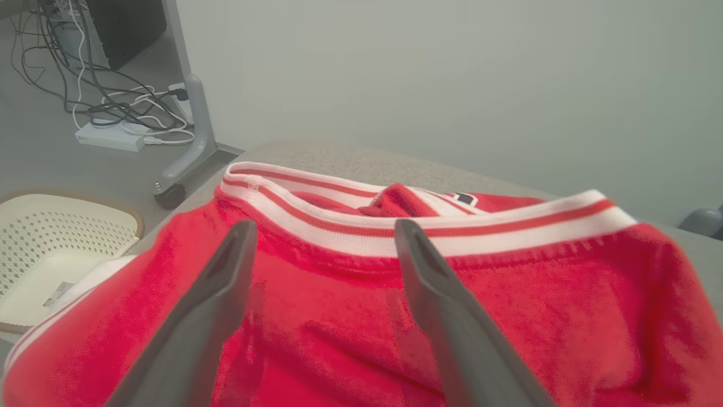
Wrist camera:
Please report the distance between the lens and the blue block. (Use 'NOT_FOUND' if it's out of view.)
NOT_FOUND
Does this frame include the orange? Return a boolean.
False
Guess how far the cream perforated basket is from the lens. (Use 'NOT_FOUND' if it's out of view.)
582 mm
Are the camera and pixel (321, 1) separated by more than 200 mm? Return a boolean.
True
